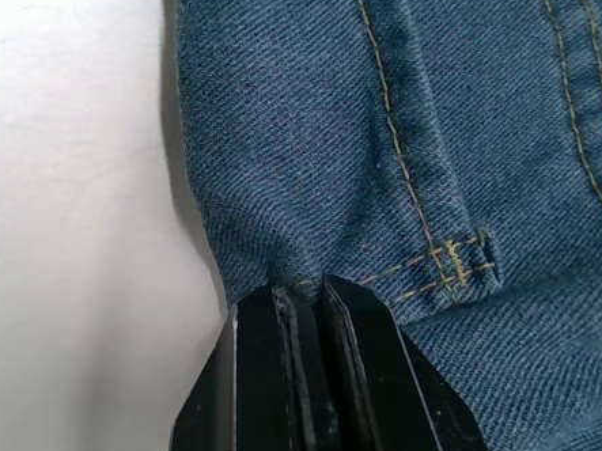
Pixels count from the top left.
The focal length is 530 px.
Identify whichever of pixel <404, 218> and pixel <347, 336> lies farther from the camera. Answer in a sentence. -> Pixel <404, 218> is more distant.
how far away is pixel <121, 357> from the camera in this shot
Tell me briefly. -> Roughly 10.4cm.
What distance separates pixel <11, 237> from the camera? Tell me briefly. -> Looks like 10.2cm.
How far is pixel <568, 318> located from pixel <347, 336>? Tell me briefly. -> Looks like 4.9cm.
